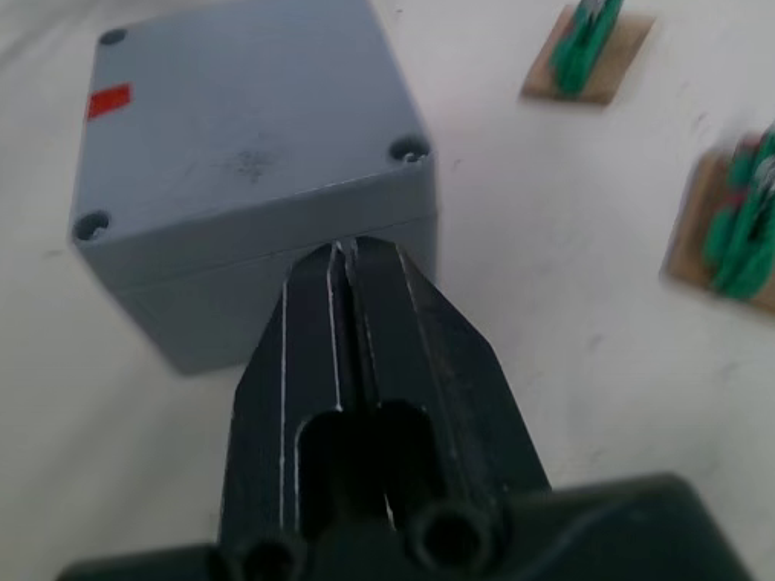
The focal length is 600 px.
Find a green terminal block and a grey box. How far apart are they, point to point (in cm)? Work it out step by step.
Green terminal block: at (577, 52), depth ≈ 18.4 cm
Grey box: at (254, 133), depth ≈ 10.7 cm
Difference in the image plane ≈ 9.9 cm
Depth difference = 18.4 − 10.7 = 7.7 cm
Straight-line distance = √(difference in the image plane² + depth difference²) = √(9.9² + 7.7²) = 12.5 cm
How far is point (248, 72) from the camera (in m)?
0.120
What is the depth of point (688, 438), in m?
0.123
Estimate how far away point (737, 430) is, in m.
0.123
